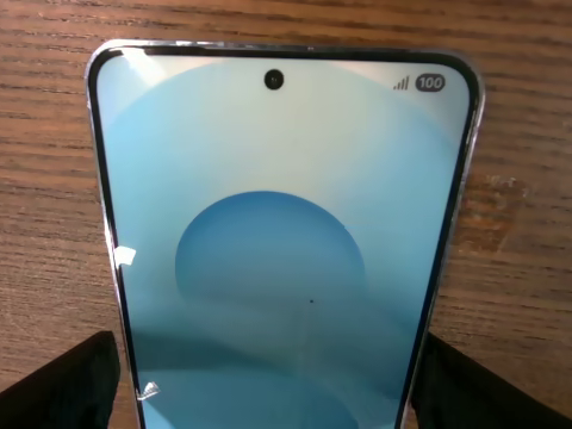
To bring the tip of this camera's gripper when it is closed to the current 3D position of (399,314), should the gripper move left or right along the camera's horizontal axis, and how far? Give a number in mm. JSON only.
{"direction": "right", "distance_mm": 30}

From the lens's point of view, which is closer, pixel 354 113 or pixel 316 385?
pixel 354 113

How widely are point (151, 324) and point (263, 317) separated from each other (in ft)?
0.084

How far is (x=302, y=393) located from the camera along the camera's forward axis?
0.093m

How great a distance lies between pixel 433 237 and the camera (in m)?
0.078

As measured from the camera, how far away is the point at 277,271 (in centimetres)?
8.0

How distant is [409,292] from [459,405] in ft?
0.074

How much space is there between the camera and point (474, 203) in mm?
83

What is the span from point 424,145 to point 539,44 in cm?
2.8

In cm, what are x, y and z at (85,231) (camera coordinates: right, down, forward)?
(-4.8, 0.4, 9.0)

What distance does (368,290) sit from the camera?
82 mm

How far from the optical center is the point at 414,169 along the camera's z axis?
7.3 centimetres

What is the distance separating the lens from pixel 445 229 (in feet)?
0.255

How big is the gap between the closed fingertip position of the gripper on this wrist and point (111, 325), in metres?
0.042

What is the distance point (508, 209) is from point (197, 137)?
0.066 meters

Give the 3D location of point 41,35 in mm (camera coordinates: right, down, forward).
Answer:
(-49, -36, 74)

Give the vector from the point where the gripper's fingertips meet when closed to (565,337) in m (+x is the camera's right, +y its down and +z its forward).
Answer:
(0.073, -0.004, 0.000)

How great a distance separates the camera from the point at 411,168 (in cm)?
7.2

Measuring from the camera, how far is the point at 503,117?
77mm

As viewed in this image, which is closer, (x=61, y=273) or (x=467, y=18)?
(x=467, y=18)

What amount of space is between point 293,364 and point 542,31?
0.082m

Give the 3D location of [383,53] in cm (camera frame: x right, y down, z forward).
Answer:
(1.7, -2.8, 6.8)

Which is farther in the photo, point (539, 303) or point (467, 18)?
point (539, 303)

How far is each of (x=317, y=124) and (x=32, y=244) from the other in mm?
76
